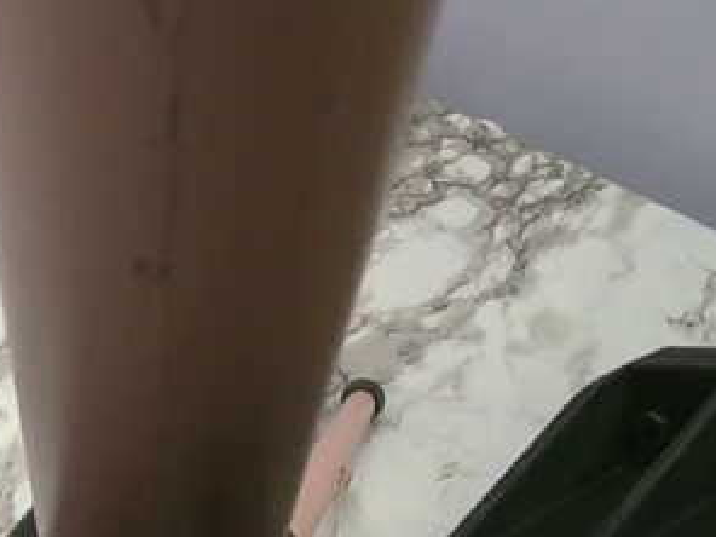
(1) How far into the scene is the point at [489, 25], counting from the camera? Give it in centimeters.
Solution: Depth: 63.0 centimeters.
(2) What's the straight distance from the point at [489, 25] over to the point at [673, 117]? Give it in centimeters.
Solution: Estimated: 12.3 centimeters.
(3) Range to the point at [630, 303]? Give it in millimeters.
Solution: Roughly 545 millimeters.
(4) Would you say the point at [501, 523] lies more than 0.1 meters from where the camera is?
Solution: Yes
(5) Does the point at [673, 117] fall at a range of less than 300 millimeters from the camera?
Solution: No
